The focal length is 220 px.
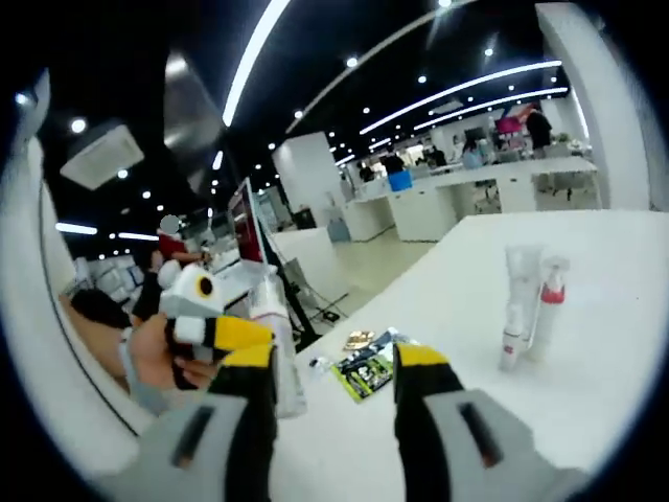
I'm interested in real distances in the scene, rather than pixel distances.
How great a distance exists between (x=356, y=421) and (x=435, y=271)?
477 millimetres

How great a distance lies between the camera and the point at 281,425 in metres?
0.279

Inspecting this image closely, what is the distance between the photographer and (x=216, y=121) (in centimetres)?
34.3

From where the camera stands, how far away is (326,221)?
4.720m

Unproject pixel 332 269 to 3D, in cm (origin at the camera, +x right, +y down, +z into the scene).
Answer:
(-2.7, 20.7, 217.8)

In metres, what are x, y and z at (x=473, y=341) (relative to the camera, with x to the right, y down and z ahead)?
(0.246, 0.167, 0.311)

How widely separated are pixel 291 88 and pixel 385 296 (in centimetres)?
342.2

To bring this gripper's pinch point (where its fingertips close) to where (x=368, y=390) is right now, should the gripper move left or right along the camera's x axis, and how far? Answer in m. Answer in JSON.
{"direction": "right", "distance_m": 0.044}

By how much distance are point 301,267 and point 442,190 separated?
1.925 metres

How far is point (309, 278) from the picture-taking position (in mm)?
2040

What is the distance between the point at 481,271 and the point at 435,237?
2.353m

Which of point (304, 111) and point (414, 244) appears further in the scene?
point (304, 111)

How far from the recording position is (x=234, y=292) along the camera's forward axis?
518mm

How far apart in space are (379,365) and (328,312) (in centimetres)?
175.3

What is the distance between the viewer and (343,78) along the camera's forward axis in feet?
8.631

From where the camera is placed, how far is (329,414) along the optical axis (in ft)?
0.932

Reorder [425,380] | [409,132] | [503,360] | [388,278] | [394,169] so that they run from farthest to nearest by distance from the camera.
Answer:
[409,132] → [394,169] → [388,278] → [503,360] → [425,380]

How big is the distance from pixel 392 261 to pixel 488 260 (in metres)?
2.186

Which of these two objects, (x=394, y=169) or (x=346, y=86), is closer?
(x=346, y=86)

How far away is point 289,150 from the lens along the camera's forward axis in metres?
4.277

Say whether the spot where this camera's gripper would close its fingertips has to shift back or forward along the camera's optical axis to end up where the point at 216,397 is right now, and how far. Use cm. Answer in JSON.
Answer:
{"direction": "back", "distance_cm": 7.2}

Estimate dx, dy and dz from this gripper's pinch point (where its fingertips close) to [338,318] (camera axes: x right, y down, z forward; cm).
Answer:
(1.1, 57.9, 179.1)

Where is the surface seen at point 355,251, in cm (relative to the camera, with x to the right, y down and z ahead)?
(33.2, 5.0, 358.5)

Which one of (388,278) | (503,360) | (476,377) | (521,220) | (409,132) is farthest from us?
(409,132)

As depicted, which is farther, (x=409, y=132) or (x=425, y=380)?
(x=409, y=132)

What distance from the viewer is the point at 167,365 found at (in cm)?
16.3

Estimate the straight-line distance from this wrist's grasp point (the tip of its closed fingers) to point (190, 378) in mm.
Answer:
195
